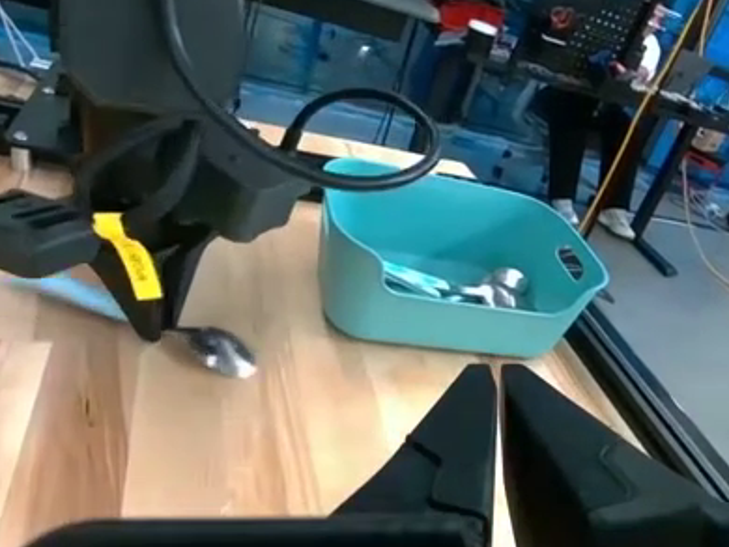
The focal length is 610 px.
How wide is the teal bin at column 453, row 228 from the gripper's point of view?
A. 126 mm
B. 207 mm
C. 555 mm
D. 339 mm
B

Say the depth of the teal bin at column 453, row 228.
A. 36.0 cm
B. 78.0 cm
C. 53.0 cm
C

